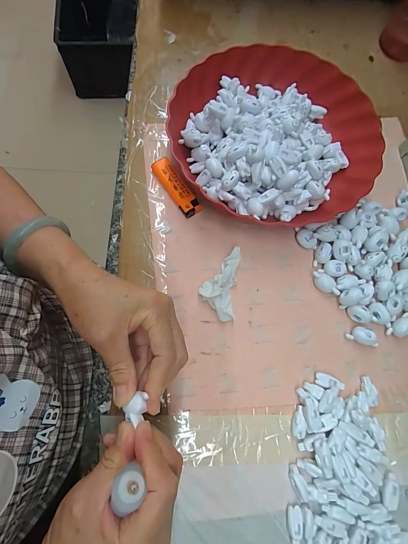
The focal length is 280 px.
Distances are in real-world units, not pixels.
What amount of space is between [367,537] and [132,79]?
587mm

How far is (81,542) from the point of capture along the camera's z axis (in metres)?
0.17

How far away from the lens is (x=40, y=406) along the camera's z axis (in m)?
0.19

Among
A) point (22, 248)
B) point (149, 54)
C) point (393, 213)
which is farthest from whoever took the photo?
point (149, 54)

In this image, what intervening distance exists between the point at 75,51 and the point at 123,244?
1176 mm

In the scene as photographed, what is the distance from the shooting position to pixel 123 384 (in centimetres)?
20.9

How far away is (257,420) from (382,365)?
14.9cm

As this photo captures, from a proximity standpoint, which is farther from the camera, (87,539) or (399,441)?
(399,441)

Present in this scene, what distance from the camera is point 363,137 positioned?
367 mm

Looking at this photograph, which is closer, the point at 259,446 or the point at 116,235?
the point at 259,446

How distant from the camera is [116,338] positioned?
0.21 meters

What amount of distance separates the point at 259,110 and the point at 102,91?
119.0cm

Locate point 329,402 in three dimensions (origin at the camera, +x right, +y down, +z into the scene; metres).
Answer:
(0.120, 0.127, 0.280)

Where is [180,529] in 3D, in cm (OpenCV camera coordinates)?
(-2.2, 23.2, 24.8)

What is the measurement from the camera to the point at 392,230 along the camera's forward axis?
355 mm

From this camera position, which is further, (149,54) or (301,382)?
(149,54)

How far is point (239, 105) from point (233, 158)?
8.2cm

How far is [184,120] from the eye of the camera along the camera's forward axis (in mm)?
353

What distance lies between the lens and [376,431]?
28.6 centimetres

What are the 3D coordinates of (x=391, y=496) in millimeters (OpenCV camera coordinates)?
(172, 207, 270)

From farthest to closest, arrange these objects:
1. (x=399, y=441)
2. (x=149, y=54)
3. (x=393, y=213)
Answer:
(x=149, y=54) > (x=393, y=213) > (x=399, y=441)

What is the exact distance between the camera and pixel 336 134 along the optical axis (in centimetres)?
39.2

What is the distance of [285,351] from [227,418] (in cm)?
9.3
